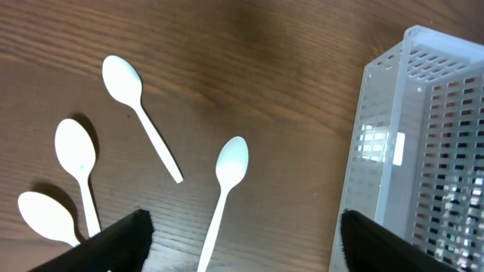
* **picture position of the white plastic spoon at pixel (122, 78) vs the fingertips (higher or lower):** higher
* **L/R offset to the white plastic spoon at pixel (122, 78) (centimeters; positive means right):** -14.2
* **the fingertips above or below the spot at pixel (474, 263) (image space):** above
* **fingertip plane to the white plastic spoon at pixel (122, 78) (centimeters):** 21.4
